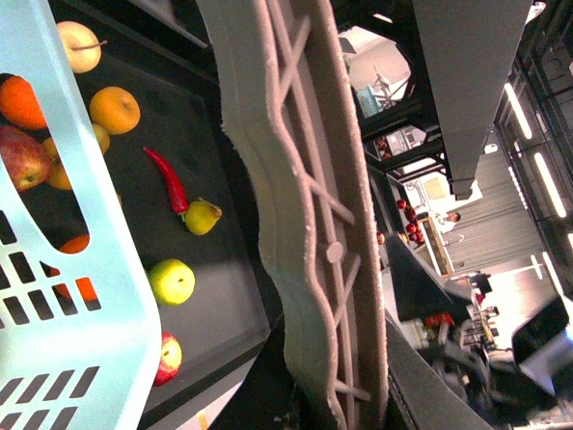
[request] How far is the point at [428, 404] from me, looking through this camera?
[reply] 2.4 in, roughly.
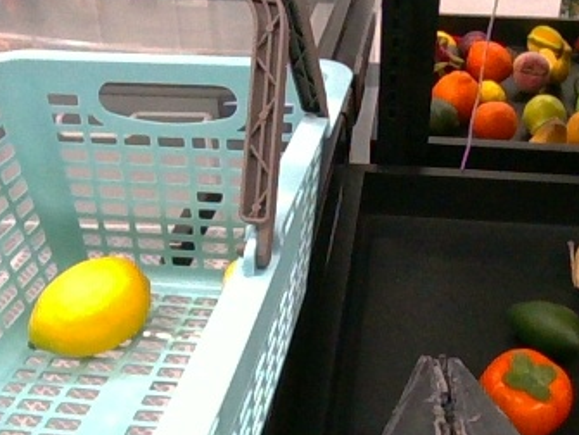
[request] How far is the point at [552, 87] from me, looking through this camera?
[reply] 54.4 in, roughly.
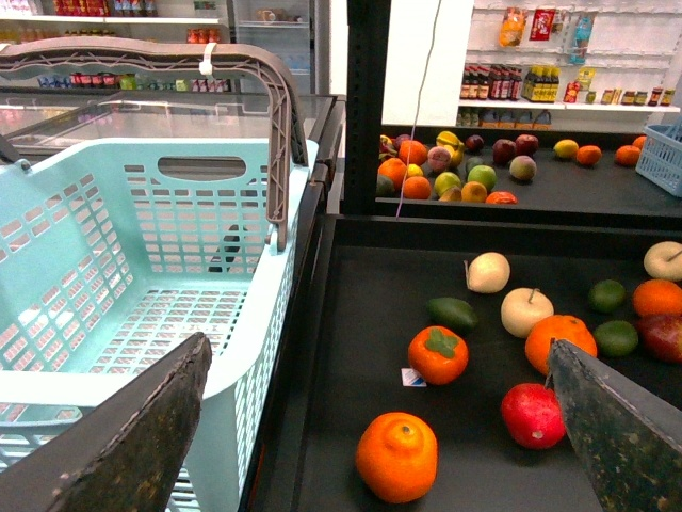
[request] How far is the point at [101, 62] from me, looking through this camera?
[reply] 10.8 in, roughly.
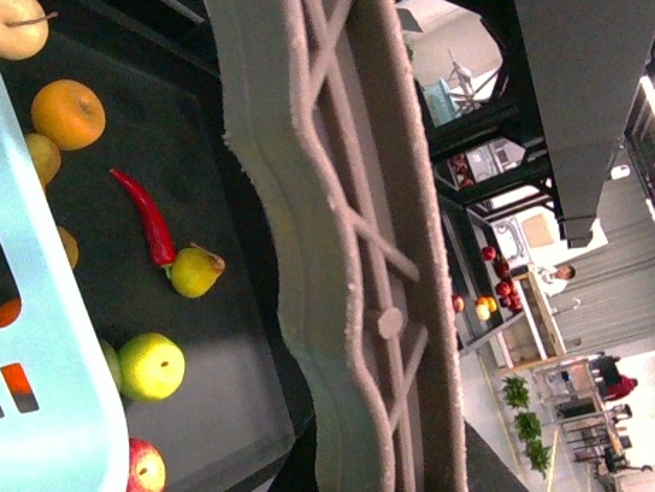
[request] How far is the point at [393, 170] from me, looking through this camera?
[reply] 2.7 in, roughly.
